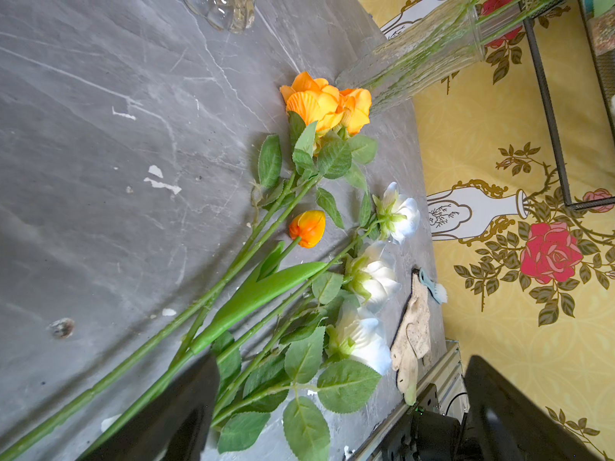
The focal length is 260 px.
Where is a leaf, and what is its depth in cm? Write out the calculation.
Pixel: (348, 380)
Opposite edges: (322, 372), (368, 399)
Size in the image = √((368 − 322)² + (399 − 372)²) = 53 px
Actual size ≈ 4.6 cm
Depth = focal length × actual size / size in the image = 260 × 4.6 / 53 = 22.6 cm
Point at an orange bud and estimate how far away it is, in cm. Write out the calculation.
Pixel: (309, 223)
Opposite edges: (307, 211), (307, 247)
Size in the image = 247 − 211 = 36 px
Actual size ≈ 3.6 cm
Depth = focal length × actual size / size in the image = 260 × 3.6 / 36 = 26.0 cm
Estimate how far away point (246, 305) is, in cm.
18.8
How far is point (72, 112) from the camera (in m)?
0.157
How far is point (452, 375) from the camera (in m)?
0.591
